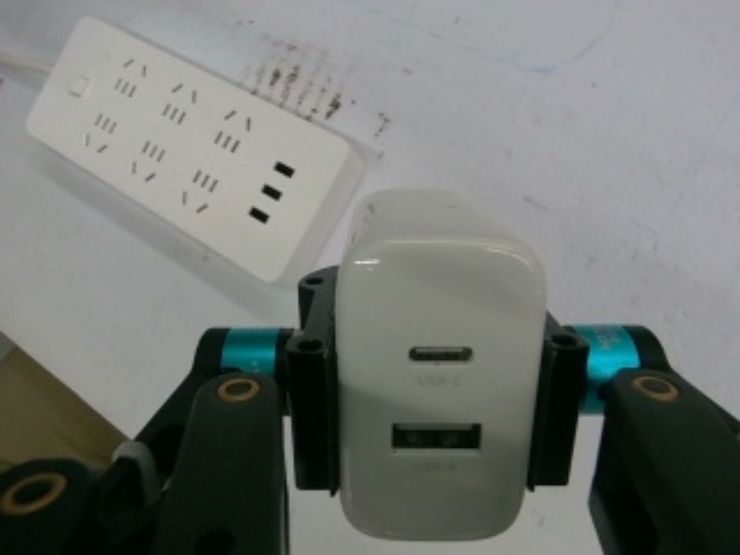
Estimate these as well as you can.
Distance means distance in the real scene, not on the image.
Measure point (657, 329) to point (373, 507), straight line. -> 20.7 cm
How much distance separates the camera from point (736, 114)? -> 24.2 cm
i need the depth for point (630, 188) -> 25.1 cm
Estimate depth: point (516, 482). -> 8.4 cm
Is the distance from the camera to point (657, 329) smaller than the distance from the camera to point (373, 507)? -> no
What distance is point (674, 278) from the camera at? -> 24.0 cm
